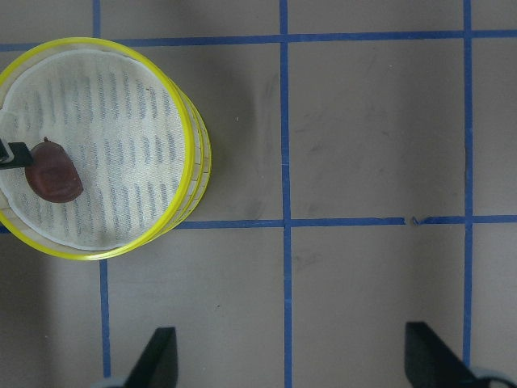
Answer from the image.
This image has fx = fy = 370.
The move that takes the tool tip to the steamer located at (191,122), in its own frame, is 81mm left, 109mm up and 221mm forward.
